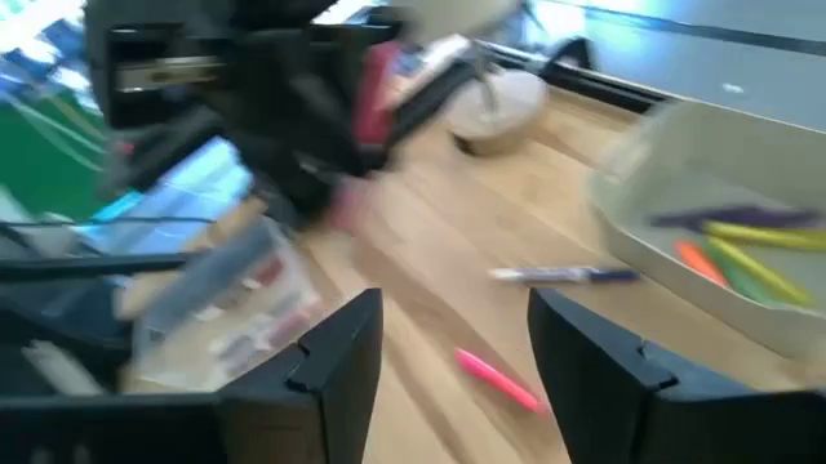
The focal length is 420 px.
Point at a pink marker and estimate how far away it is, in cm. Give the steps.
Location: (469, 361)
Edges: (455, 353), (543, 410)
Size in pixels = sqrt((543 - 455)^2 + (410 - 353)^2) = 105 px
Physical size: about 9.1 cm
Depth = focal length * physical size / size in pixels = 420 * 9.1 / 105 = 36.4 cm
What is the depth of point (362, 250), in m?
0.54
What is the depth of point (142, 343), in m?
0.48
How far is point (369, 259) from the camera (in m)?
0.53
